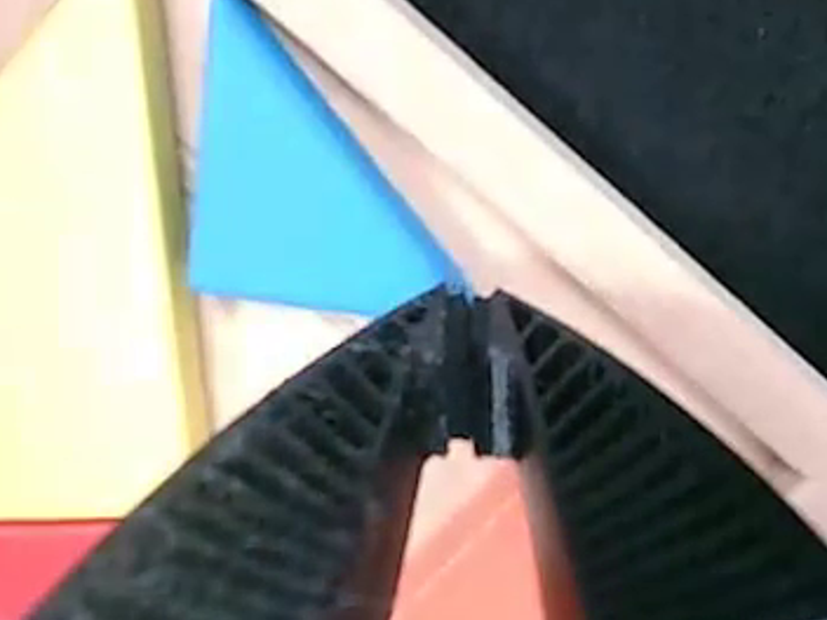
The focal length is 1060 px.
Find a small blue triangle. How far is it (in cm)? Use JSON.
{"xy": [299, 219], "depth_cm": 12.6}
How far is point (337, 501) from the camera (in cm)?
9.4
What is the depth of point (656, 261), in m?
0.13
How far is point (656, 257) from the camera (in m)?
0.13
